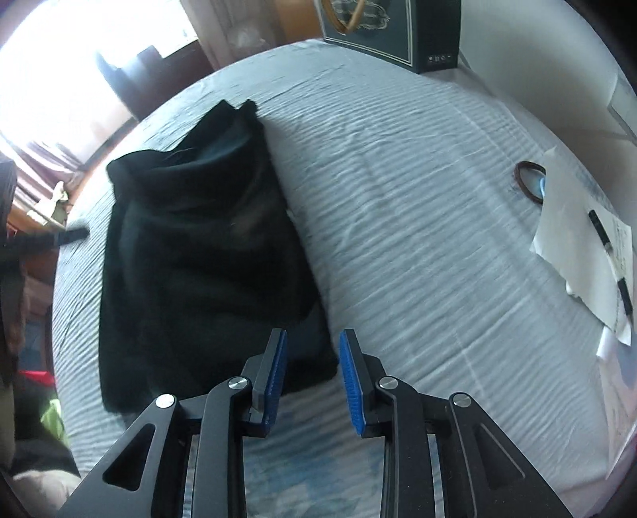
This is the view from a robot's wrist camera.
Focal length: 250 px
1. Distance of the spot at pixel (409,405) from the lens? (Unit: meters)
~0.062 m
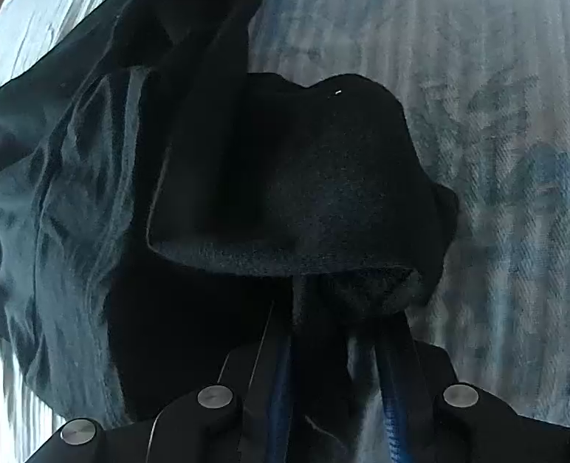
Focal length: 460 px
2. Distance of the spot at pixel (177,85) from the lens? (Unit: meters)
~0.151 m
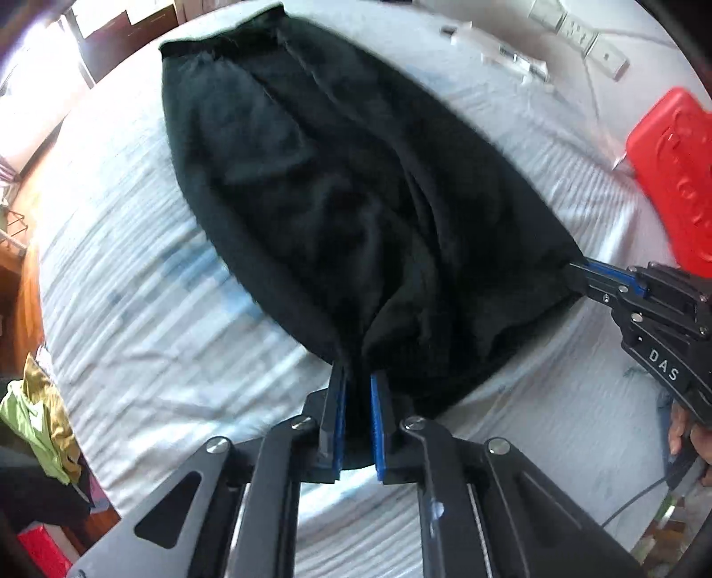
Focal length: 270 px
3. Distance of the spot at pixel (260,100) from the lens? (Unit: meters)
~0.187 m
